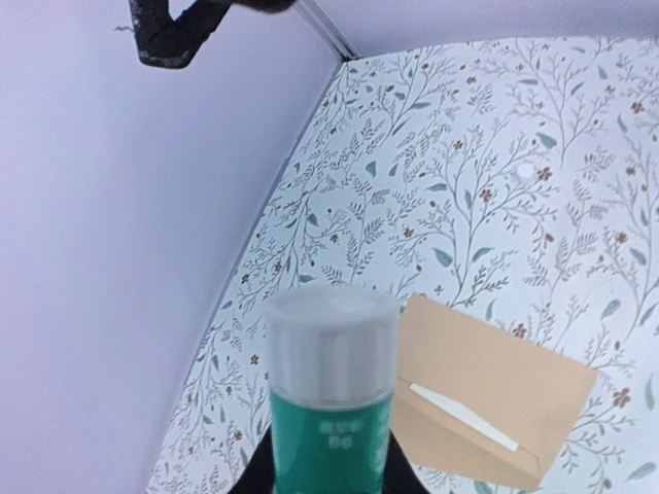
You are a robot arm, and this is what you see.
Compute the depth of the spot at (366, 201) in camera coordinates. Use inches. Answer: approximately 19.2 inches
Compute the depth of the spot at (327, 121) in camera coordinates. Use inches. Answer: approximately 24.7 inches
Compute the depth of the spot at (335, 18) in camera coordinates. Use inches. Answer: approximately 25.1 inches
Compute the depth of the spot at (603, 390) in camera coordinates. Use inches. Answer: approximately 8.8 inches
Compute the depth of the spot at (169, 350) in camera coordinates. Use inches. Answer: approximately 22.3 inches
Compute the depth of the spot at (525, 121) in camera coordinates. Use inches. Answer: approximately 15.0 inches
